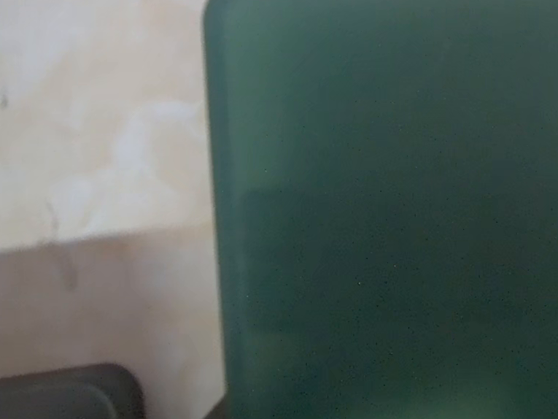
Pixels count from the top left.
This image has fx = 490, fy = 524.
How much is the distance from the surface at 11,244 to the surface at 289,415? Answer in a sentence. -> The real-world distance between the surface at 11,244 and the surface at 289,415 is approximately 7.3 cm.
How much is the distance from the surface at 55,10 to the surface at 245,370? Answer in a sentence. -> The real-world distance between the surface at 55,10 and the surface at 245,370 is approximately 7.9 cm.
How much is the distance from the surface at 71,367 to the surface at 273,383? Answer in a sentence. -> The real-world distance between the surface at 71,367 and the surface at 273,383 is approximately 5.9 cm.
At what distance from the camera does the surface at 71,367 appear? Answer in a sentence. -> From where the picture was taken, the surface at 71,367 is about 12.2 cm away.
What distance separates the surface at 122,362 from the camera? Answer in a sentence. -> Measured from the camera, the surface at 122,362 is 11.9 cm away.
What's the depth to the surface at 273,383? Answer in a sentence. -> Relative to the camera, the surface at 273,383 sits at a depth of 7.7 cm.
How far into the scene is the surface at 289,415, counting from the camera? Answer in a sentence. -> Seen from the camera, the surface at 289,415 lies at a depth of 7.7 cm.
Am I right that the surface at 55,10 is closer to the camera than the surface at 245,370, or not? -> No
